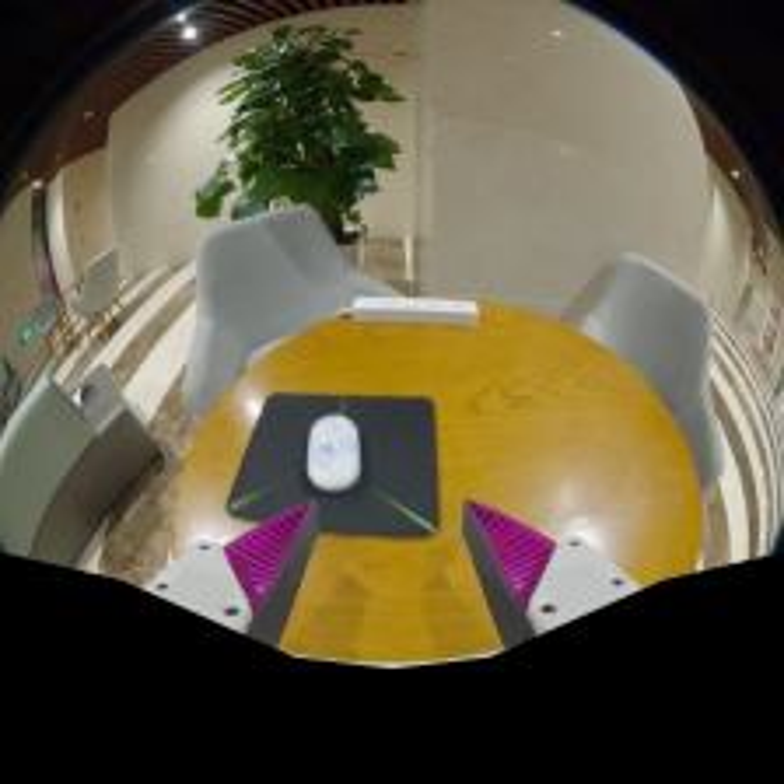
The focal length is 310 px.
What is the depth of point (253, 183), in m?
0.976
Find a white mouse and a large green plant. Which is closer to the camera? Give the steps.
White mouse: pixel (334, 463), depth ≈ 32.4 cm
Large green plant: pixel (274, 145), depth ≈ 94.2 cm
Comparison: 32.4 < 94.2
Closer to the camera: white mouse
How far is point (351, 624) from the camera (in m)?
0.225
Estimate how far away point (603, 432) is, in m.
0.375
